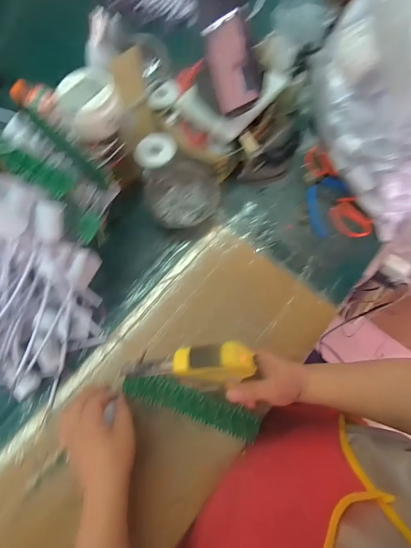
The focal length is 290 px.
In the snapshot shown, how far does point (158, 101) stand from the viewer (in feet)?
1.836

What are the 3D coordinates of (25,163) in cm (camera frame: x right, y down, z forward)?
(-23.2, -14.2, 37.9)

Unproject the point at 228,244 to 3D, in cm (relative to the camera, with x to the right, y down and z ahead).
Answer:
(4.1, -5.4, 53.8)

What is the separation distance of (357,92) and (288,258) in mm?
279

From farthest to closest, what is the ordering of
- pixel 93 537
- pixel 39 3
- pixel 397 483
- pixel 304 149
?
pixel 39 3
pixel 304 149
pixel 93 537
pixel 397 483

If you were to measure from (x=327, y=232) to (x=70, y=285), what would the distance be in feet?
1.410

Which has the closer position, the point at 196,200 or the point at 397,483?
the point at 397,483

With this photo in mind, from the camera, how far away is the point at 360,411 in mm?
387

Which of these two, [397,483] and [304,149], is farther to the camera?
[304,149]

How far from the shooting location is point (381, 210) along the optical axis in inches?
19.84

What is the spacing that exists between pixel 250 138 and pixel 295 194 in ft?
0.440

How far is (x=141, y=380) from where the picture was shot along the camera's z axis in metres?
0.430

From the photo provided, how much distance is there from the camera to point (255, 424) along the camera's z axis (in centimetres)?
41.0

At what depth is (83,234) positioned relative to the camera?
387mm

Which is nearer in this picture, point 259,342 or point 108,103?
point 108,103

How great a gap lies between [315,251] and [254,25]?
593mm

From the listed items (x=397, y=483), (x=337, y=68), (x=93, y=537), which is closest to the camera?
(x=397, y=483)

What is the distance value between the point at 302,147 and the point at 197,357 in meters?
0.455

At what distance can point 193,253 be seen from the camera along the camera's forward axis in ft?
1.752

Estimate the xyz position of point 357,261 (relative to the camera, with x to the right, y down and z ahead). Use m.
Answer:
(0.269, -0.022, 0.517)

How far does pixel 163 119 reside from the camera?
0.539 meters

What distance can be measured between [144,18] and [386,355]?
1.399 meters

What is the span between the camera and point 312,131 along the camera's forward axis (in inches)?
22.84
